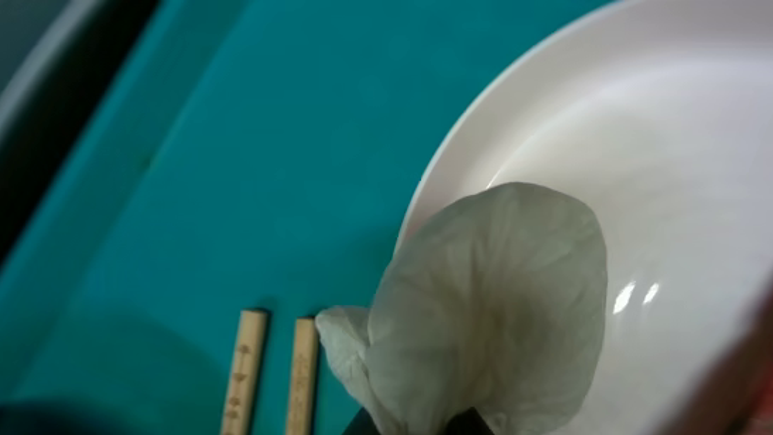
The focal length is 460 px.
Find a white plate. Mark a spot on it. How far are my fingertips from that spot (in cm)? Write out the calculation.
Where the fingertips would meet: at (416, 420), depth ≈ 9.5 cm
White plate: at (683, 112), depth ≈ 12.6 cm
Forward = object depth - fingertip depth = 12.6 - 9.5 = 3.1 cm
Right of the fingertips ≈ 7.4 cm
Down from the fingertips ≈ -7.4 cm
Distance = √(forward² + right² + down²) = √(3.1² + 7.4² + (-7.4)²) = 10.9 cm
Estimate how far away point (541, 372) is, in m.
0.105
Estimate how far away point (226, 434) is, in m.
0.140
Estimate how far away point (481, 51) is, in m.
0.148
